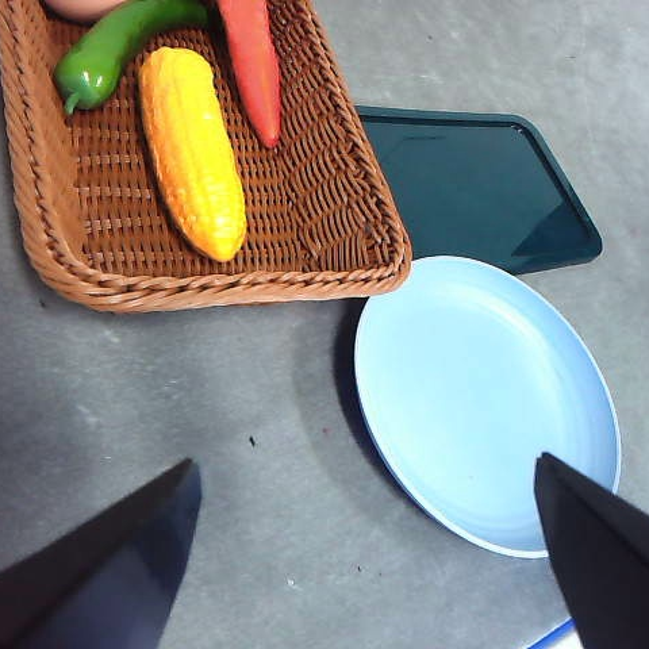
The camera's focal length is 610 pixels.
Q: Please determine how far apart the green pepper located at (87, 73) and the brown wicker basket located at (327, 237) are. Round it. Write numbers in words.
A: sixteen centimetres
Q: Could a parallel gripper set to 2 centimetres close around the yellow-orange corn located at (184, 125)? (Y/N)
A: N
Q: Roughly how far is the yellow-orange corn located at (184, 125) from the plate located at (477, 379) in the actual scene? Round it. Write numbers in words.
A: twenty-four centimetres
